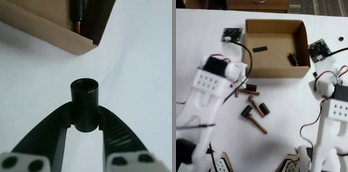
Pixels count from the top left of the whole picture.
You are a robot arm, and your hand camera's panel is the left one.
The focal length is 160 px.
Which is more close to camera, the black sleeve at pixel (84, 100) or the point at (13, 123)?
The black sleeve at pixel (84, 100).
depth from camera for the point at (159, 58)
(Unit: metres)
0.30 metres.
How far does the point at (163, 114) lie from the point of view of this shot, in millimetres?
298 millimetres.
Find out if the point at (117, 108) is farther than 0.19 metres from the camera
Yes.
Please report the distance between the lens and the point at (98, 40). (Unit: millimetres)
203 millimetres.
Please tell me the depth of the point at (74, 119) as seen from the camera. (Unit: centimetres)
13 centimetres.
